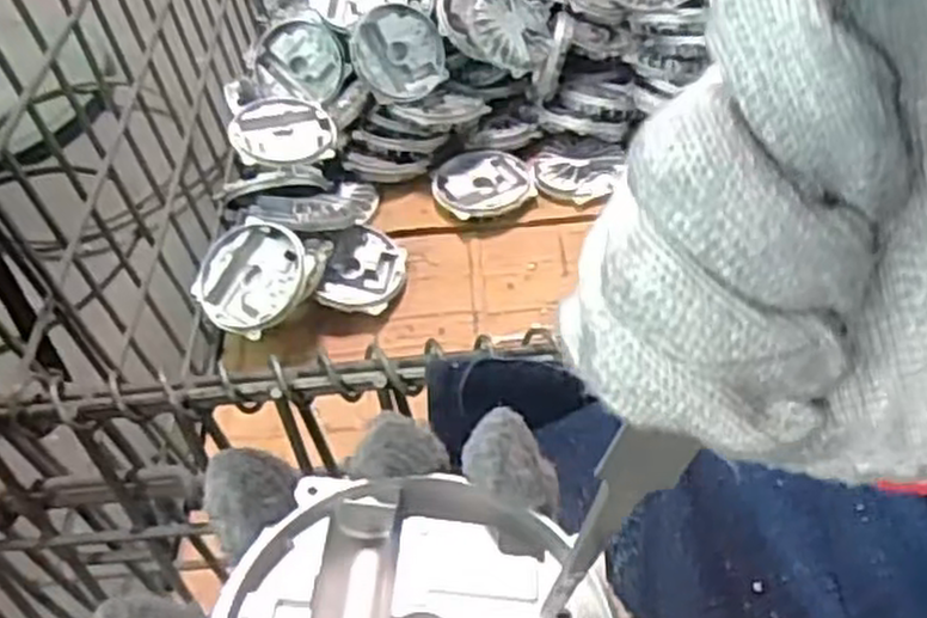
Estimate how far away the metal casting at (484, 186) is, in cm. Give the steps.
Edges: (430, 186), (536, 186)
Physical size: about 11.8 cm
Apparent size = 536 - 430 = 106 px
Focal length: about 910 px
Depth = focal length * physical size / apparent size = 910 * 11.8 / 106 = 101.3 cm
